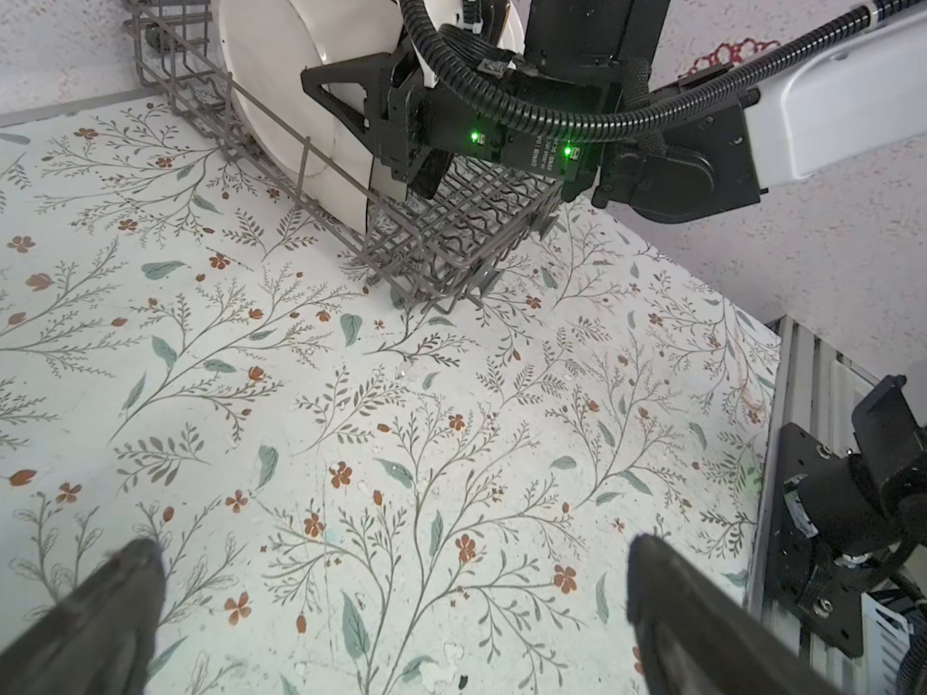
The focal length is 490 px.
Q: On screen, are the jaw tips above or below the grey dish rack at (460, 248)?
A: Below.
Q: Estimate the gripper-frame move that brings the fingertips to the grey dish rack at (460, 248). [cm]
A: 6.8 right, then 11.4 down, then 42.4 forward
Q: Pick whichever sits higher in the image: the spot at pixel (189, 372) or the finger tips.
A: The spot at pixel (189, 372).
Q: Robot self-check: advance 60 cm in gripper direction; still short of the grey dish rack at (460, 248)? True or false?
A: False.
